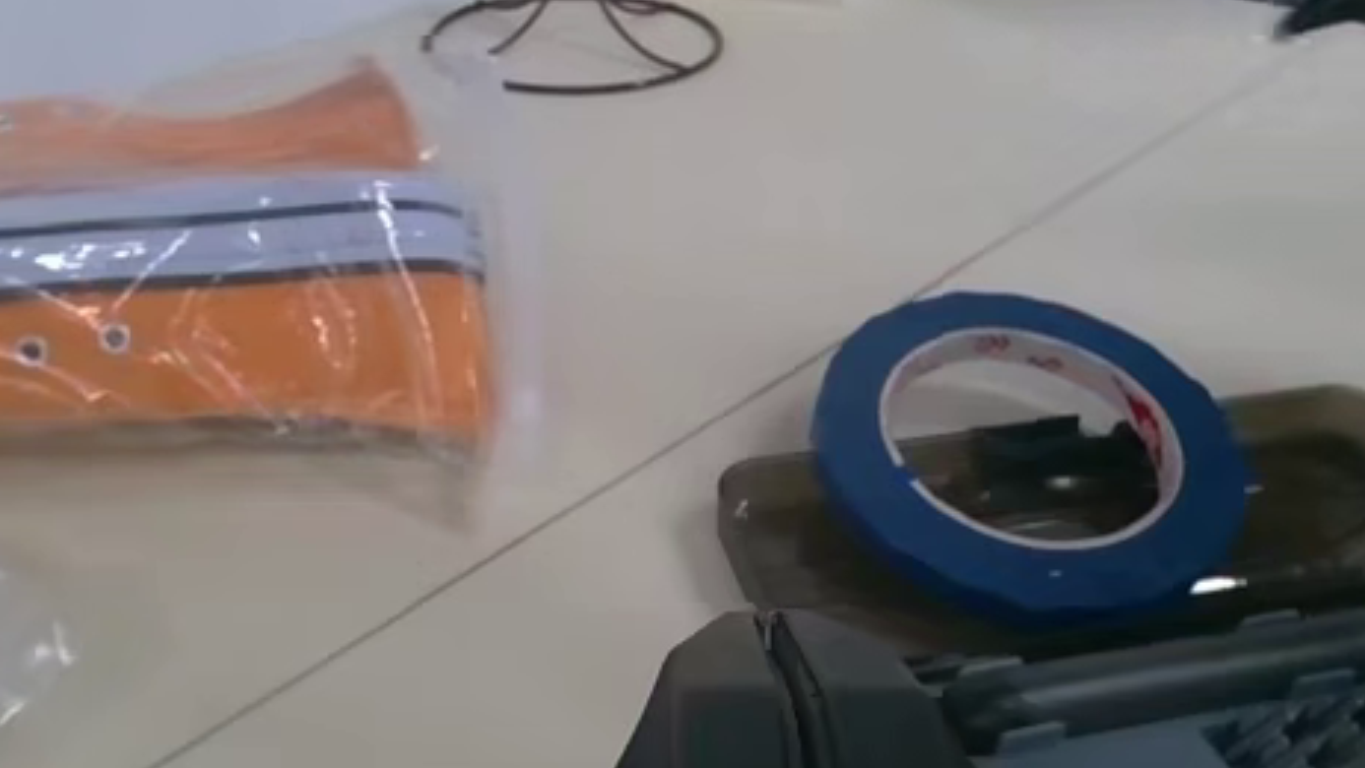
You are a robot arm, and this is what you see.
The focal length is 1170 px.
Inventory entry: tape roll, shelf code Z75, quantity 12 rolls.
Input: What's the camera's distance to the tape seen at column 896, row 480, in centimeters? Format: JSON
Output: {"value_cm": 29.1}
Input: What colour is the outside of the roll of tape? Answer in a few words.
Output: Blue
Input: The tape seen at column 896, row 480 — how wide is it in reality, in centimeters? Format: JSON
Output: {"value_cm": 11.1}
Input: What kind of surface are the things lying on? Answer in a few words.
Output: A smooth, pale surface
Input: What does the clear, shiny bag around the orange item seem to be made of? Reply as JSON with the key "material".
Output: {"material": "plastic"}
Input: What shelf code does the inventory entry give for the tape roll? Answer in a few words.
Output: Z75
